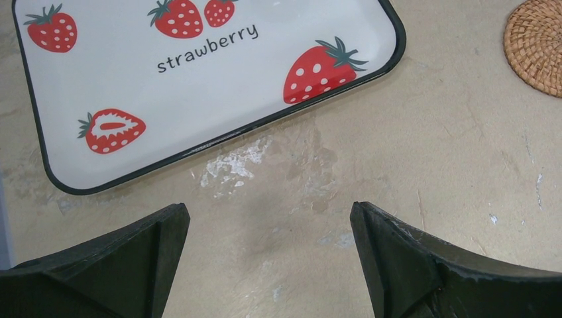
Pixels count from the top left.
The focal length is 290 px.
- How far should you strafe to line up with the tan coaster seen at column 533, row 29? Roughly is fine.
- 9 in right, more or less.
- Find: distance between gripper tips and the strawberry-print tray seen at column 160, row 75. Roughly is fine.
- Close to 8 in.
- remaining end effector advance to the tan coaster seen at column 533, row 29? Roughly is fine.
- I'd say 7 in.
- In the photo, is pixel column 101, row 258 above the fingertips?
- No.
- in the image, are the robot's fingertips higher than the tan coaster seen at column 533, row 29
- No.
